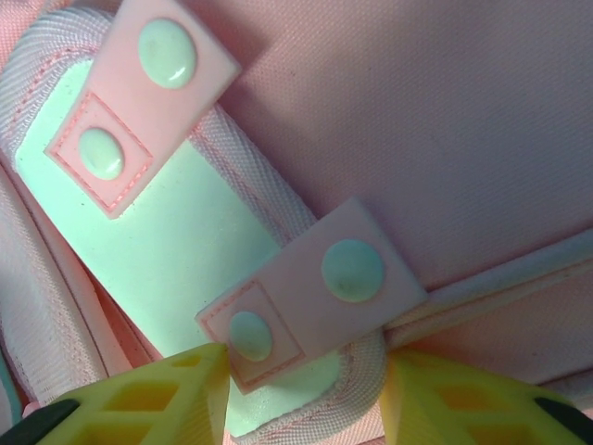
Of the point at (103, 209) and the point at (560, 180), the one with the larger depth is the point at (103, 209).
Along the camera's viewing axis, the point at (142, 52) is 0.073m out.
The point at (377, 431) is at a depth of 0.096m.
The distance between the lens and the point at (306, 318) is 0.080m.
